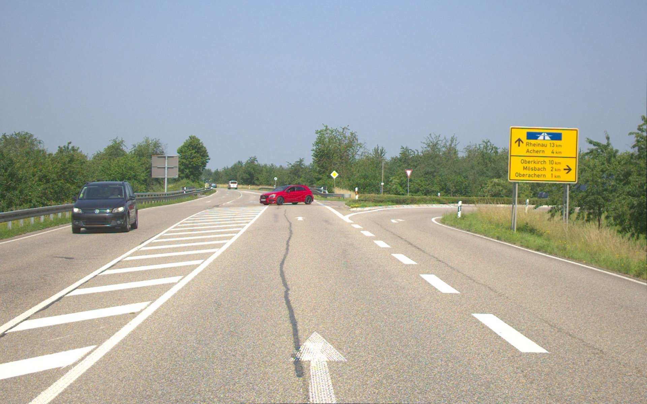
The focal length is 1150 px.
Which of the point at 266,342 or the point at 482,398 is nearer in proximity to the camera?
the point at 482,398

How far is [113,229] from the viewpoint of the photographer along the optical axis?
36.7 m

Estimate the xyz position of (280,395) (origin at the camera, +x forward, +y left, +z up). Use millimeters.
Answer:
(8682, 309, -1478)

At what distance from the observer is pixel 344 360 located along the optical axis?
414 inches

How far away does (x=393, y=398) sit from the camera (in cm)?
861

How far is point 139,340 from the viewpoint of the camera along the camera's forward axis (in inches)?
457

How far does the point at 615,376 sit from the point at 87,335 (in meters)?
5.36

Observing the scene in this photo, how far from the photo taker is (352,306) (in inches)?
600

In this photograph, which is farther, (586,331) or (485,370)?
(586,331)

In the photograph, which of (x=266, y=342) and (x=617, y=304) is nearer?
(x=266, y=342)

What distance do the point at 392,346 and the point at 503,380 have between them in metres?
2.15

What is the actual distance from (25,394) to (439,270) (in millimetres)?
14383

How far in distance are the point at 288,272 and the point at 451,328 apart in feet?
27.5

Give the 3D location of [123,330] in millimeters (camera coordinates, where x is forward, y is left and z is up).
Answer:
(12427, 2128, -1418)

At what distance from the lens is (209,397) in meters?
8.52

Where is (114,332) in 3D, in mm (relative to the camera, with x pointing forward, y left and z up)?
(12286, 2207, -1420)

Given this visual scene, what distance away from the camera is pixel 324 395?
8.67m

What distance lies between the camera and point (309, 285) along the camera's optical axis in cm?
1816

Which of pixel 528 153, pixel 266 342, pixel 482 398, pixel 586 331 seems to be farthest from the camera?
pixel 528 153

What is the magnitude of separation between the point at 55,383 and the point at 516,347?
470 cm

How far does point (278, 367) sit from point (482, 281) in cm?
1033

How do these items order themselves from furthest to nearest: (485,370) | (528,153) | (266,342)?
(528,153) > (266,342) > (485,370)

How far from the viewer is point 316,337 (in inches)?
471
